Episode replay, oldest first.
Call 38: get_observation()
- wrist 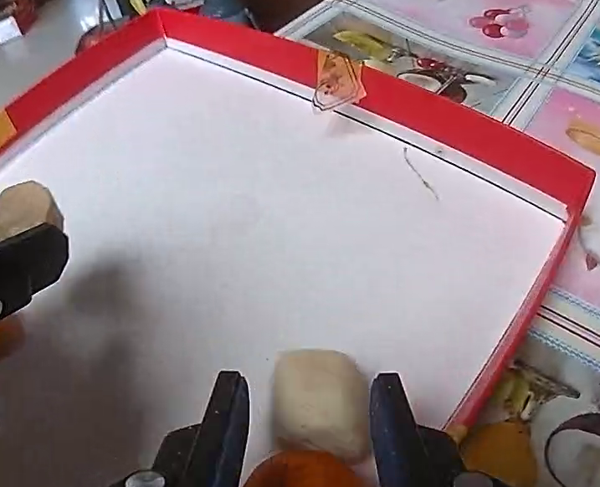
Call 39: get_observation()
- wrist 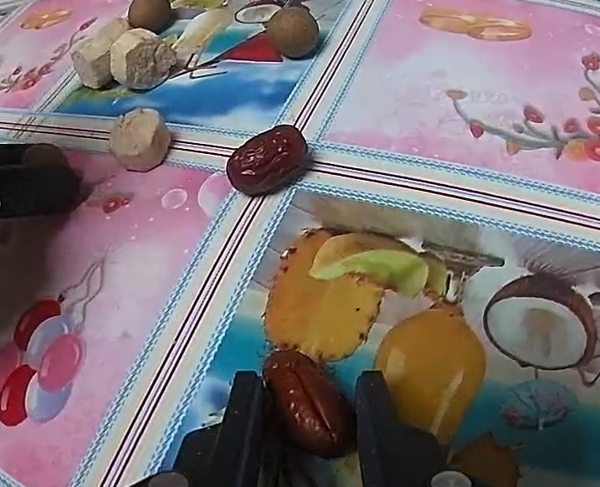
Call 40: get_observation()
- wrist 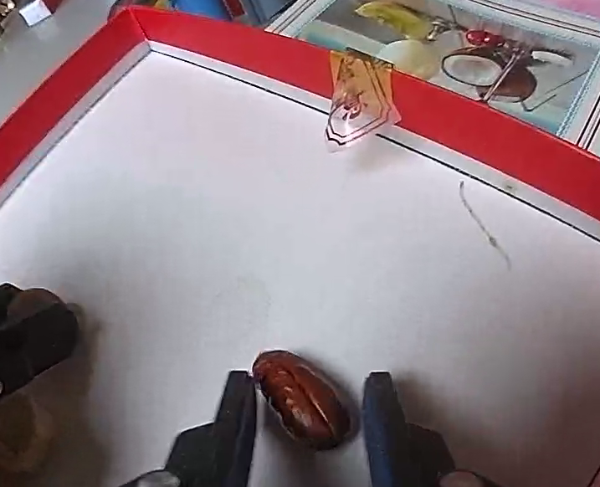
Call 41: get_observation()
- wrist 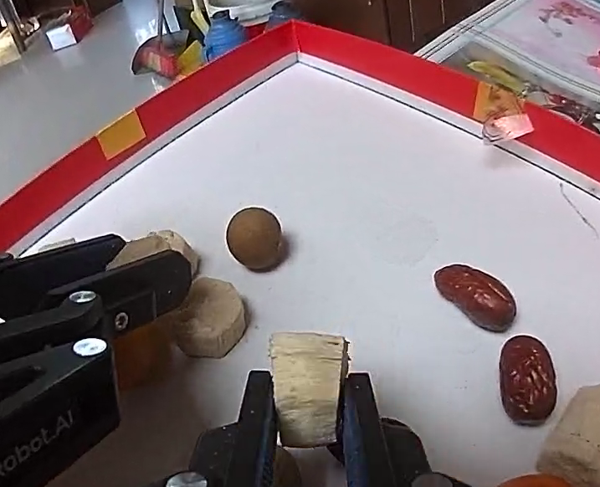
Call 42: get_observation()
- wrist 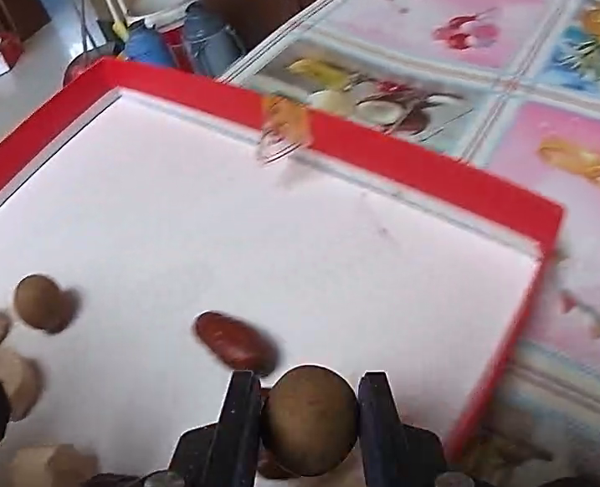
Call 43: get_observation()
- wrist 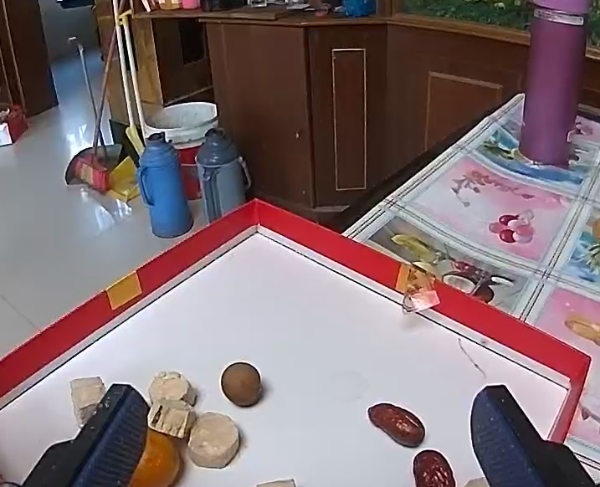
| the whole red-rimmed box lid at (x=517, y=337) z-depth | 285 millimeters |
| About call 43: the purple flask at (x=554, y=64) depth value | 467 millimeters |
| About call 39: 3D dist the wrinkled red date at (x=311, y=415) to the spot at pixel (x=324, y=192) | 80 millimeters |
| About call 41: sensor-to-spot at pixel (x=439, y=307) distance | 178 millimeters |
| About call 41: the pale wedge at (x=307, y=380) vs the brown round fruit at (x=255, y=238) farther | The brown round fruit |
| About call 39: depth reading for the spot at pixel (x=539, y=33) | 210 millimeters |
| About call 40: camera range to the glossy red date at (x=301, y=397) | 122 millimeters |
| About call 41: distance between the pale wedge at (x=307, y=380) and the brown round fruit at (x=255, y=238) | 80 millimeters |
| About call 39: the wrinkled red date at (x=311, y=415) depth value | 115 millimeters |
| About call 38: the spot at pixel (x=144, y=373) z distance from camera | 165 millimeters |
